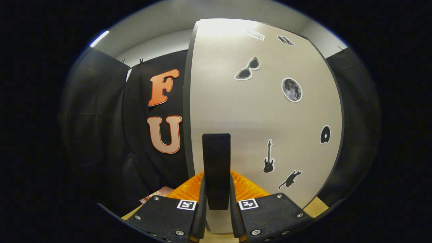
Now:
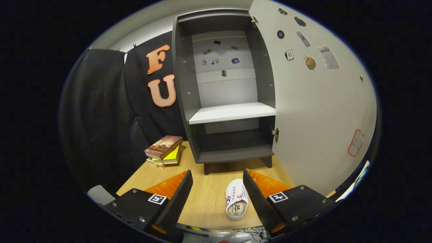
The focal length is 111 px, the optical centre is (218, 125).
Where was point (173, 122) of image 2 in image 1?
[174, 171]
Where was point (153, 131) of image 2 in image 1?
[150, 173]
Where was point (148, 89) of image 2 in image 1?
[146, 126]
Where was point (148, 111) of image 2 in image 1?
[146, 150]
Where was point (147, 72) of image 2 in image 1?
[148, 104]
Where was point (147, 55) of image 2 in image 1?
[152, 79]
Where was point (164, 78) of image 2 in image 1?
[167, 119]
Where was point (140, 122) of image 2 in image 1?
[135, 160]
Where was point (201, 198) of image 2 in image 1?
out of view
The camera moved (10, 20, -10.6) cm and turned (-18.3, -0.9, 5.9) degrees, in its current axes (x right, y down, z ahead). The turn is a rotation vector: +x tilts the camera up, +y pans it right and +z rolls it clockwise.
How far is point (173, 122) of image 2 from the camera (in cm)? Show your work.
Same point in image 1: (174, 171)
Lens distortion: too large to triangulate
Estimated depth ≈ 90.0 cm
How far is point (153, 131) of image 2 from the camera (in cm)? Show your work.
Same point in image 1: (150, 173)
Lens distortion: too large to triangulate
Estimated depth ≈ 94.5 cm
